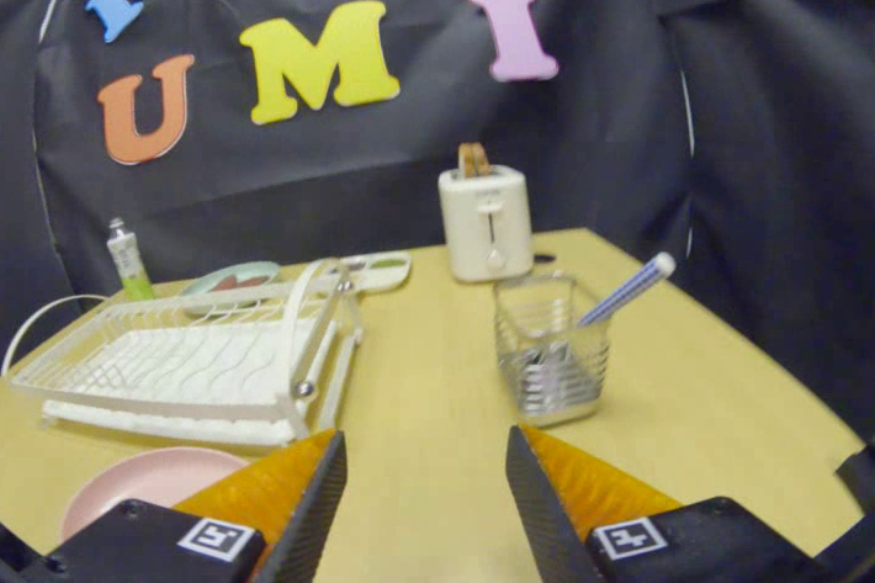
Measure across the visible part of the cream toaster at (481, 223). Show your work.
Actual size ≈ 12.1 cm
Opposite edges: (445, 228), (529, 217)
Apparent size = √((529 - 445)² + (228 - 217)²) = 85 px
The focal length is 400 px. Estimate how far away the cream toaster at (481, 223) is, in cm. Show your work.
Depth = focal length × actual size / apparent size = 400 × 12.1 / 85 = 56.9 cm
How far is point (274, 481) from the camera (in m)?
0.099
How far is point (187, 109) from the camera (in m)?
0.711
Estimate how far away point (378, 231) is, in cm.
84.5
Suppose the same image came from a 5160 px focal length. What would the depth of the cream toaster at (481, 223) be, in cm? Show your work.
Depth = focal length × actual size / apparent size = 5160 × 12.1 / 85 = 734.5 cm
